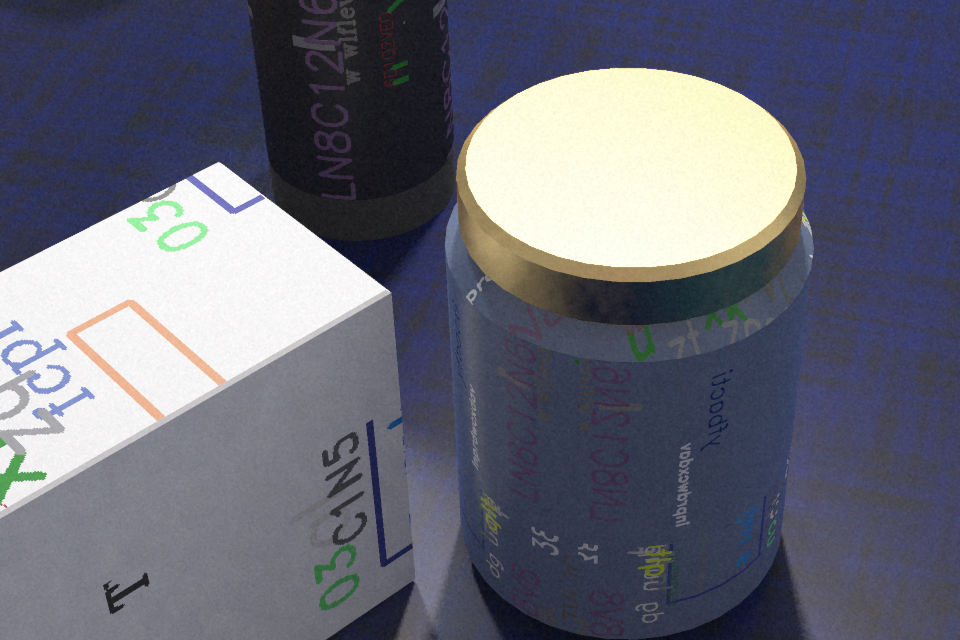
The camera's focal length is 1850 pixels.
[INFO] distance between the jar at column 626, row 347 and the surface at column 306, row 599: 10.3 cm.
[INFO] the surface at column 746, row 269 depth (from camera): 35.8 cm.
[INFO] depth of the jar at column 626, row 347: 36.2 cm.
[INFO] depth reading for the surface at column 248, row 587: 39.8 cm.
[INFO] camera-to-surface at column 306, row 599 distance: 41.4 cm.
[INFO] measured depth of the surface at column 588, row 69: 60.0 cm.
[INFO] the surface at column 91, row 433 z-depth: 35.1 cm.
